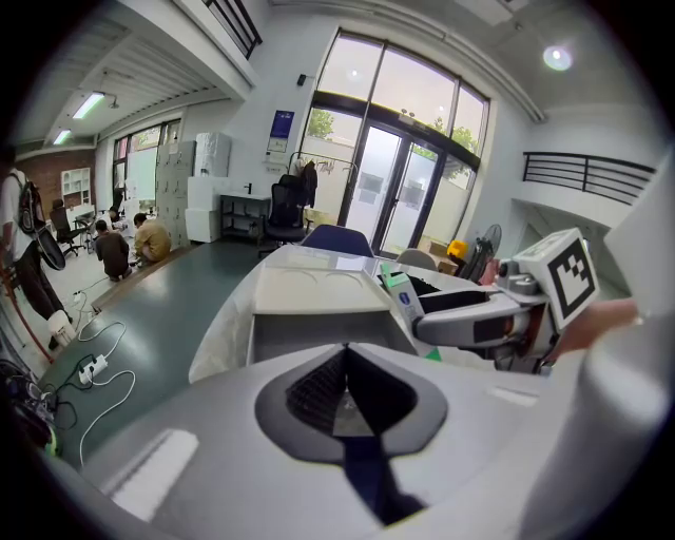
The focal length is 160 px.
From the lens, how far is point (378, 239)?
121.02 inches

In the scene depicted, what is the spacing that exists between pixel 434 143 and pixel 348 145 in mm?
1645

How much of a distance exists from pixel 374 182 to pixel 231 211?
2497 mm

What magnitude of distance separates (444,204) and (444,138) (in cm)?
132.8

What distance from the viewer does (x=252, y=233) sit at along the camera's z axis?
86.89 inches

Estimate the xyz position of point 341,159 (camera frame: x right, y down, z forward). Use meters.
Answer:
(0.008, -1.837, 2.369)

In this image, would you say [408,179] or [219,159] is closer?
[219,159]

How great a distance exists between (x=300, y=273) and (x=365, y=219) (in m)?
2.805

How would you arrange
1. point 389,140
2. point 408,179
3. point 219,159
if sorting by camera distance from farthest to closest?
point 408,179
point 389,140
point 219,159

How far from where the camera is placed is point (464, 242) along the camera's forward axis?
9.517 ft

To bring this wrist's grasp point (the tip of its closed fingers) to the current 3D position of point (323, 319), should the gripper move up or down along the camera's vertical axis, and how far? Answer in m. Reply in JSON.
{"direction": "down", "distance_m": 0.027}

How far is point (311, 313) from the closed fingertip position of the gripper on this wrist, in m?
0.134

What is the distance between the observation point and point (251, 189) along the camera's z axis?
7.217ft

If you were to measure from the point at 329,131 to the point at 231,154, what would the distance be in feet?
5.420

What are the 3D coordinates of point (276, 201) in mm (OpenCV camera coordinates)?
(-860, -902, 1966)

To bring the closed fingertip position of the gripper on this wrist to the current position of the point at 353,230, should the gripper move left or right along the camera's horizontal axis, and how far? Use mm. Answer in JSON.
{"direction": "right", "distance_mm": 67}

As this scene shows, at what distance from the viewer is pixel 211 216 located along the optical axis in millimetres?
1880

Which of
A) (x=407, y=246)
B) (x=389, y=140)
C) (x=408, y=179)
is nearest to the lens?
(x=389, y=140)

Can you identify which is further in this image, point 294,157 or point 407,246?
point 407,246

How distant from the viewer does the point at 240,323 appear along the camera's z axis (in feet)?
0.819

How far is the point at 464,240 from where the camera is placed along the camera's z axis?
9.491ft

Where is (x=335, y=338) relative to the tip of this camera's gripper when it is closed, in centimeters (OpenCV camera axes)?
(-1.6, 6.5, 14.8)

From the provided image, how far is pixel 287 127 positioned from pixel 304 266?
2.608 m

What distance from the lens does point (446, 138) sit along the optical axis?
2.213m

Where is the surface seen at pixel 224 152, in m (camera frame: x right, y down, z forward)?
(-1.783, -1.783, 1.778)

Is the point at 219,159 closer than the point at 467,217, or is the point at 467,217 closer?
the point at 219,159

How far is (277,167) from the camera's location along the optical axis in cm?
210.9
